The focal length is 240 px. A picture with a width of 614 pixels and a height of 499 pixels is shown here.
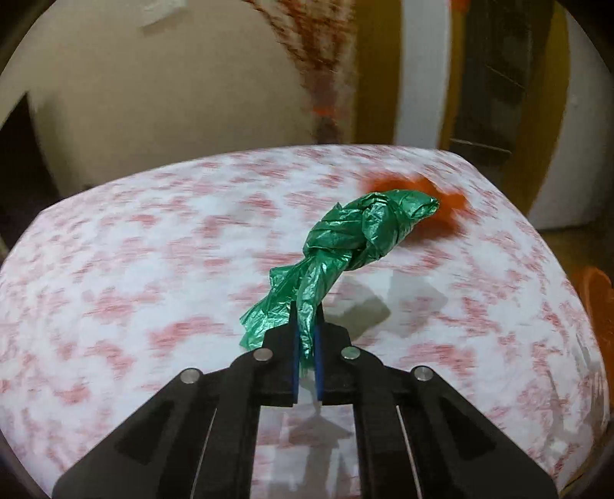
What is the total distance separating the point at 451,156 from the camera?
1.318 feet

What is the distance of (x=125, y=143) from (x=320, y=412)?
100.8 centimetres

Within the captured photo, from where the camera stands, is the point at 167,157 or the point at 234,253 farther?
the point at 167,157

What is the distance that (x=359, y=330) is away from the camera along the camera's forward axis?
6.25 inches

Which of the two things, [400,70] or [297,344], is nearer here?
[297,344]

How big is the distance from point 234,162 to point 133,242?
0.694 feet

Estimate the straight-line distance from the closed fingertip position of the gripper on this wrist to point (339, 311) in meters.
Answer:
0.05

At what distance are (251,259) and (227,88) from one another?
2.250ft

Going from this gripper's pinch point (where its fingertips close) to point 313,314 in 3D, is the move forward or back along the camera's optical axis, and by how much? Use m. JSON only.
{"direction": "back", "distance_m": 0.029}

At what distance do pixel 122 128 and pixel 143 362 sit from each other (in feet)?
2.97

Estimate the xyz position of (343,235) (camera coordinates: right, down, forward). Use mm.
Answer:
(18, -8, 115)

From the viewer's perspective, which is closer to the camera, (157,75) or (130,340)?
(130,340)

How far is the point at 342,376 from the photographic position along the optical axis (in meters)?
0.07

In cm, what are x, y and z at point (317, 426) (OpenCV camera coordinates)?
(0.7, 10.4, 11.3)

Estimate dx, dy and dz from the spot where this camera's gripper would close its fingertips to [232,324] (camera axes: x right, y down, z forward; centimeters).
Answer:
(-5.4, 2.0, 3.3)

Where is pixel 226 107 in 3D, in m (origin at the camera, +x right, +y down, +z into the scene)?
(-0.261, -0.475, 0.643)

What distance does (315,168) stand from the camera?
0.33 m

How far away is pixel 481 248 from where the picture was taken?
0.693 feet

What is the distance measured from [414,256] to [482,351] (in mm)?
109

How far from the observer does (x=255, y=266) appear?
0.670 ft

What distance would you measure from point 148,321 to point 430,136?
1015 mm

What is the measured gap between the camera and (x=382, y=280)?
7.47 inches

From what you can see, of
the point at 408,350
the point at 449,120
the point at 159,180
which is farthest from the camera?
the point at 449,120

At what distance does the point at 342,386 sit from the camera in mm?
63

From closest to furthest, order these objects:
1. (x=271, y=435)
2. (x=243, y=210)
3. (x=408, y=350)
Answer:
(x=271, y=435)
(x=408, y=350)
(x=243, y=210)

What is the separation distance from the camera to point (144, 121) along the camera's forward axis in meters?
0.60

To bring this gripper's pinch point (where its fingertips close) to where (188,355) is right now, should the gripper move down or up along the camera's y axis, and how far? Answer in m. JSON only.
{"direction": "down", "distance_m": 0.041}
